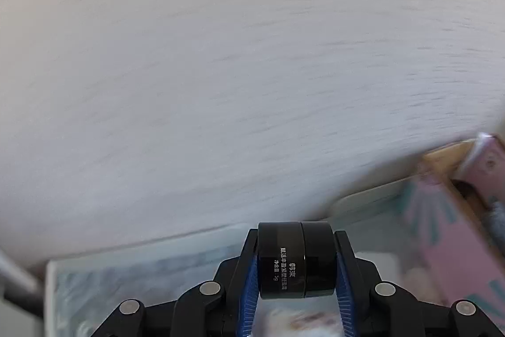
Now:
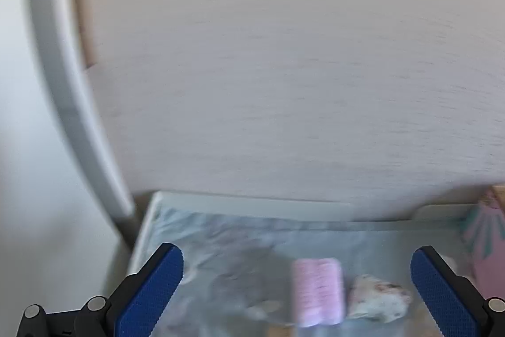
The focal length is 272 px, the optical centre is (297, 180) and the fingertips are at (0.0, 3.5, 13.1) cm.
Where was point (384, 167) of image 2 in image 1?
[262, 175]
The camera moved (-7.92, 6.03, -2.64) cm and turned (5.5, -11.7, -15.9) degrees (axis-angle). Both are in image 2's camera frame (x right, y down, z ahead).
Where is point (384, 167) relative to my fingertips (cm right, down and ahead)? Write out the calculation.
Same point in image 1: (262, 175)
Lens distortion: small
Corrected for the turn = (262, 175) rotated by (-5.5, 11.7, 15.9) degrees = (316, 199)
Disparity in x = 316 - 384 = -68 px
Pixels from centre = 316 - 297 = 19 px
Depth = (focal length × move right - pixels from centre × move ahead) / disparity = (272 × (-7.92) - 19 × (-2.64)) / (-68) = (-2154.24 - (-50.16)) / (-68) = -2104.08 / (-68) = 30.9 cm
Right of the camera ≈ 10.2 cm
Down from the camera ≈ -1.5 cm
Offset = (right, down, depth) - fingertips = (10.2, -1.5, 30.9) - (0.0, 3.5, 13.1) = (10.2, -5.0, 17.8) cm
Would closing now pinch that exact spot? no
